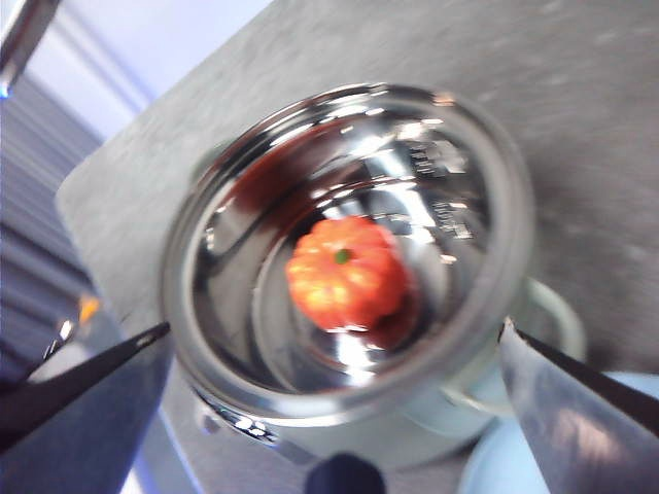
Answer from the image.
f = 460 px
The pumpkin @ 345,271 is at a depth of 29.7 centimetres.
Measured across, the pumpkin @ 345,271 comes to 7.8 centimetres.
